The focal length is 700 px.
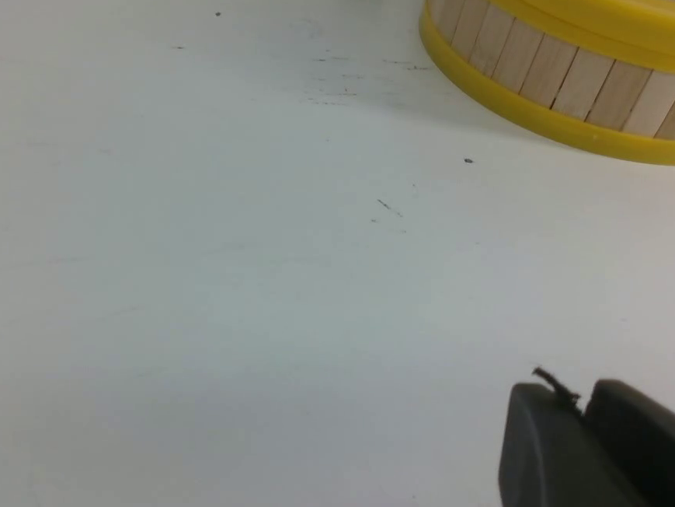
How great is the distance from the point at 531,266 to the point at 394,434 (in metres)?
0.111

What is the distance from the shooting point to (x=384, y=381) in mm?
250

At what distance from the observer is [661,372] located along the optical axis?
27.8cm

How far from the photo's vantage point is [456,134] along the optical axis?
371mm

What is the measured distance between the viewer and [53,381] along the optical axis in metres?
0.225

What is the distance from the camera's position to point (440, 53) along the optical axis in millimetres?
414

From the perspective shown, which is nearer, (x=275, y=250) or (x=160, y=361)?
(x=160, y=361)

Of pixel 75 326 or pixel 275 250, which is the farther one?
pixel 275 250

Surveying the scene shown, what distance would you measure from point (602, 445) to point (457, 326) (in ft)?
0.580

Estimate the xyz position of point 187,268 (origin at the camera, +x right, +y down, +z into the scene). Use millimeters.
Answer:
(-58, 6, 271)

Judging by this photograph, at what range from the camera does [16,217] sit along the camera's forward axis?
27.3 centimetres

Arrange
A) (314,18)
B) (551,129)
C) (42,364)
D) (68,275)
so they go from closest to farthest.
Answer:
(42,364), (68,275), (551,129), (314,18)

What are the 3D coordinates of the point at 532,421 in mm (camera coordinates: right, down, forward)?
(28, 25, 105)

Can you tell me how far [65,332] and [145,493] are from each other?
67mm

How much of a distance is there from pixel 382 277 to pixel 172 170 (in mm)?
106

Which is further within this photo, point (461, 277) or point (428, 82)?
point (428, 82)

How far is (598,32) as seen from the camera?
13.58 inches

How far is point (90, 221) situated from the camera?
279 mm

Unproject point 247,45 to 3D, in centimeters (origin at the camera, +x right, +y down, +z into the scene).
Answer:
(-5.1, -11.8, 39.8)

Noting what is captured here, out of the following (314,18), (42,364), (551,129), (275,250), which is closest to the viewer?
(42,364)

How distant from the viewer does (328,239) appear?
29.7 cm

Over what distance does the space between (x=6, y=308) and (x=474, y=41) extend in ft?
0.904

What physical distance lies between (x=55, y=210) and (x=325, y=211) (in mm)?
113
